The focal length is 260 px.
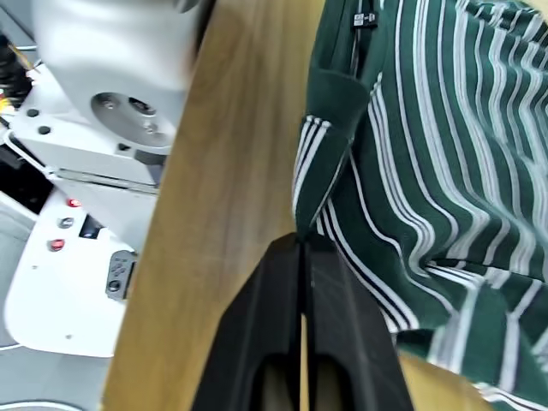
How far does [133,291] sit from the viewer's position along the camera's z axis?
0.105 meters

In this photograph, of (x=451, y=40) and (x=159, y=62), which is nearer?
(x=159, y=62)

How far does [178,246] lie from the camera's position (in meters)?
0.118

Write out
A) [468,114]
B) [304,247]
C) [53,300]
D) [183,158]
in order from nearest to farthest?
[304,247], [183,158], [468,114], [53,300]

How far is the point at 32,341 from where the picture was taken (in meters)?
0.527

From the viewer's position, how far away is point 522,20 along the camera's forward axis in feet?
0.802

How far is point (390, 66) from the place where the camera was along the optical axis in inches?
7.54

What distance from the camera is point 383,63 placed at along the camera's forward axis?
0.624ft

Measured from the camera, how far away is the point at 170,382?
0.099 m

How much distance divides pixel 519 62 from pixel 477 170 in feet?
0.548

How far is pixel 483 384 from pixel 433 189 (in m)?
0.098

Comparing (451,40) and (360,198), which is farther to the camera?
(451,40)

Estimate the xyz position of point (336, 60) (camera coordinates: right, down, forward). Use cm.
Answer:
(3.6, -10.1, 16.6)

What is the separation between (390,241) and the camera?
127mm

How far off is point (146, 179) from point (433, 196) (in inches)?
9.18

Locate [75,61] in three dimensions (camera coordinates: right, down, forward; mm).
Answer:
(-108, -83, 136)

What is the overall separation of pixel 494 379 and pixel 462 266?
5.2cm

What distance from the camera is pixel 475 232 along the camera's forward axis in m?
0.143

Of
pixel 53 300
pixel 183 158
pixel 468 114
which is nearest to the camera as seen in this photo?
pixel 183 158

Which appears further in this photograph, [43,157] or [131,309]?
[43,157]

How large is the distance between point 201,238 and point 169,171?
36mm

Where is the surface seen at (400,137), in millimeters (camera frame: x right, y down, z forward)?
(73, -50, 158)

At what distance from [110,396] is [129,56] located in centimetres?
15.5
